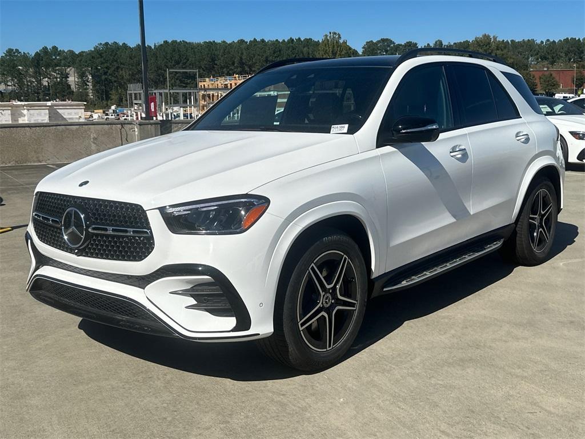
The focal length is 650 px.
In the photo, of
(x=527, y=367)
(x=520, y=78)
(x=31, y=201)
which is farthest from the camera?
(x=31, y=201)

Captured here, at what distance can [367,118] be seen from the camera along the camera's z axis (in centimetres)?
416

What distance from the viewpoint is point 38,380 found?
371 cm

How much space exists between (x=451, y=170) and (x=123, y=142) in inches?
531

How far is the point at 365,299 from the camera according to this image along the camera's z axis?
400 centimetres

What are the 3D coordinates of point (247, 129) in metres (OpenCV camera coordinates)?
(-0.31, -0.63, 4.59)

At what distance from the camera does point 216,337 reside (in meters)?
3.27

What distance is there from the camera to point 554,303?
16.5 ft

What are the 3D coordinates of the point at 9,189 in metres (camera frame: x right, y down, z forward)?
(-4.92, -0.52, 11.38)

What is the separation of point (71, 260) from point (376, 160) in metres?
1.88

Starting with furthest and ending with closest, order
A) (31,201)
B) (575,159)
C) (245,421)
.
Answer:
(575,159) > (31,201) > (245,421)

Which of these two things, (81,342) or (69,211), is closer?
(69,211)

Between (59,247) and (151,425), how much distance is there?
1.17 metres

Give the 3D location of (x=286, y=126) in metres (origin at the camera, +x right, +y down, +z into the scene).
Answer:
(-0.04, -0.63, 4.42)

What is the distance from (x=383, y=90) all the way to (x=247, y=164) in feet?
4.19

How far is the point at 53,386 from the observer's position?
3627mm

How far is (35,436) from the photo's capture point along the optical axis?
3094 mm

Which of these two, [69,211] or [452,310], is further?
[452,310]

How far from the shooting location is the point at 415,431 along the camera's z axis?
3.09 metres

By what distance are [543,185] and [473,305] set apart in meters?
1.52

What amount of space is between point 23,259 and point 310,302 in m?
3.85

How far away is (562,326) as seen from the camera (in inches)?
179

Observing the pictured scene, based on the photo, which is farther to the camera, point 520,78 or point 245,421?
point 520,78
